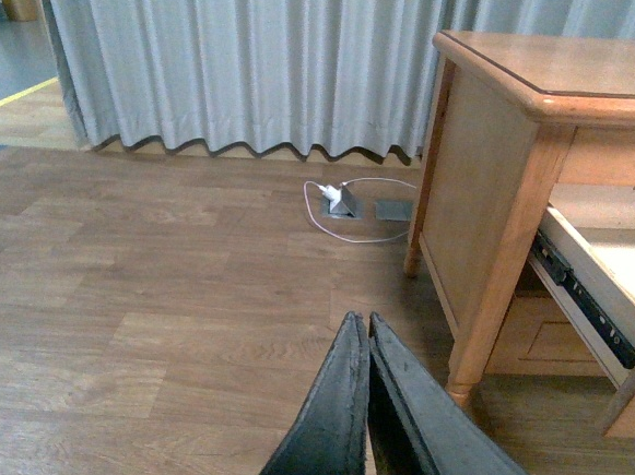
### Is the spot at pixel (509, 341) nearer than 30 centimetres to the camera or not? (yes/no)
no

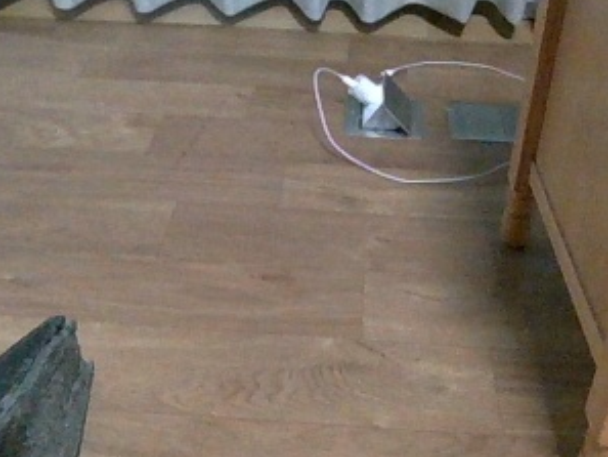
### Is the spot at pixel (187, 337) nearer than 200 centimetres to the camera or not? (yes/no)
yes

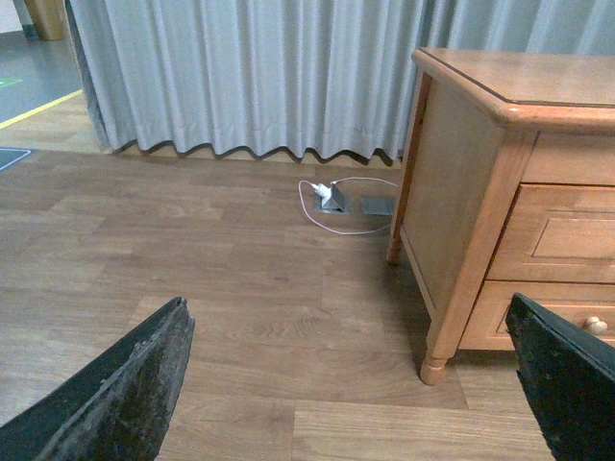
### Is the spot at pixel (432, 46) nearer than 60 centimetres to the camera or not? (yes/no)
no

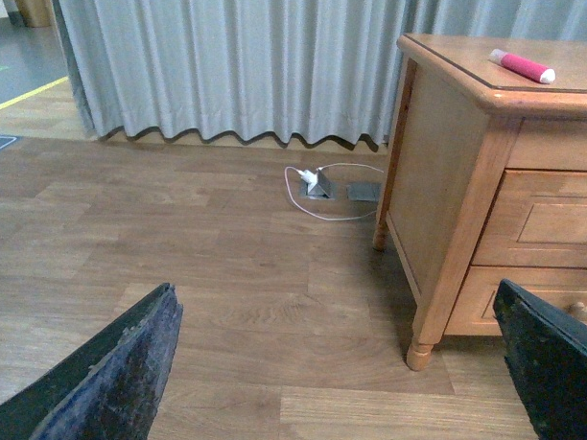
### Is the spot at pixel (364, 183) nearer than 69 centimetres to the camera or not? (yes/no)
no

